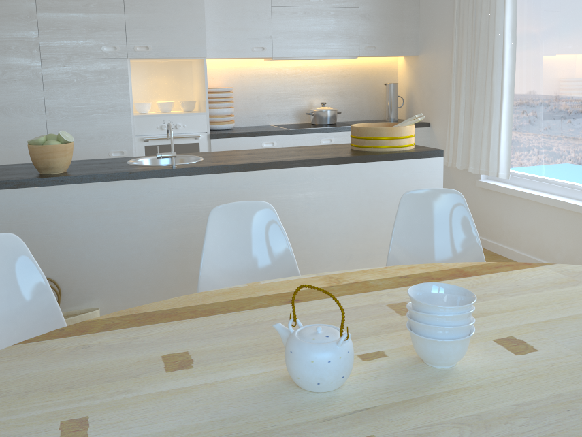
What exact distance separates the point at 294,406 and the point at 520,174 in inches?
146

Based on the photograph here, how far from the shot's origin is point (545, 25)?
4.04m

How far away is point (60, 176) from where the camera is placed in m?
2.76

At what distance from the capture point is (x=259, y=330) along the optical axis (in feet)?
5.20

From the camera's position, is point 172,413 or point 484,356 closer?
point 172,413

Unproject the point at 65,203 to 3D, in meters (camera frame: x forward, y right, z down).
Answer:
(2.79, -1.04, -0.07)

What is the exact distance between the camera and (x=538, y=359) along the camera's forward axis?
1392 mm

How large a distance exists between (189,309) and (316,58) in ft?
12.5

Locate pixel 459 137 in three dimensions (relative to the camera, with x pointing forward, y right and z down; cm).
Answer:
(478, 135, -65)

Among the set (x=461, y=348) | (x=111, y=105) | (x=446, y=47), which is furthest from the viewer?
(x=446, y=47)

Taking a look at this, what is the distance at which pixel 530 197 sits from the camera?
419cm

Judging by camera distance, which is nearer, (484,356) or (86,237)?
(484,356)

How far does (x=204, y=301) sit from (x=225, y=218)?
59cm

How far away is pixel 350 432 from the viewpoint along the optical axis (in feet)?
3.72

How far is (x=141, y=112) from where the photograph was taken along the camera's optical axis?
4.82 m

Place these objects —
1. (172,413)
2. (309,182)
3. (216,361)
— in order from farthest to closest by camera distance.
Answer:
(309,182), (216,361), (172,413)

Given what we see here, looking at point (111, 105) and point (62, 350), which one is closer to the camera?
point (62, 350)

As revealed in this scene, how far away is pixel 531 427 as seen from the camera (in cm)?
113

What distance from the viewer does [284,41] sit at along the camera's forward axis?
4.99 metres

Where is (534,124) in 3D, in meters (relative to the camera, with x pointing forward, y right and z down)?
(4.26, 1.73, -0.67)

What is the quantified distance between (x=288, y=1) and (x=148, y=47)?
4.16ft

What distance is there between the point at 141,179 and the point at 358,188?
3.78 feet

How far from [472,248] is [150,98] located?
3.45 m
